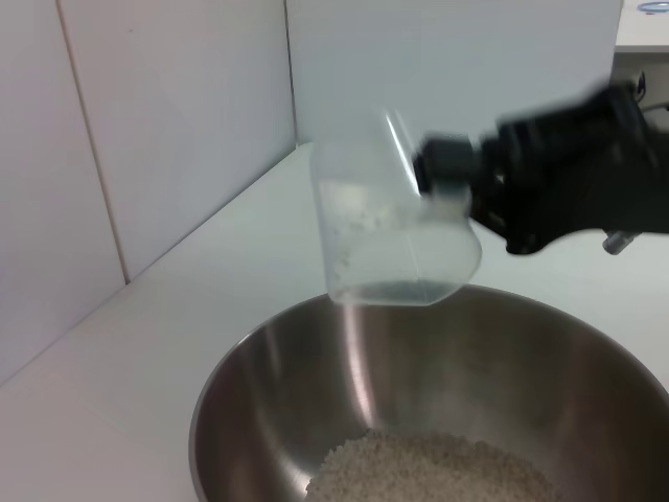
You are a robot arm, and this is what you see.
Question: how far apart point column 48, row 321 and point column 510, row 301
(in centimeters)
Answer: Straight-line distance, point column 48, row 321 to point column 510, row 301: 34.8 cm.

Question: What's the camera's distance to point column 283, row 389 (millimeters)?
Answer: Point column 283, row 389 has a depth from the camera of 374 mm.

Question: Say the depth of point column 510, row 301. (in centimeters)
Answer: The range from the camera to point column 510, row 301 is 38.7 cm.

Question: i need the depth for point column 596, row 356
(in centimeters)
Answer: The distance from the camera to point column 596, row 356 is 34.7 cm.

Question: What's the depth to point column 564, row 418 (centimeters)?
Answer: From the viewpoint of this photo, point column 564, row 418 is 35.8 cm away.

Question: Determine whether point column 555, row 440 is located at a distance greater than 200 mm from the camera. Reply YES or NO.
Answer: YES

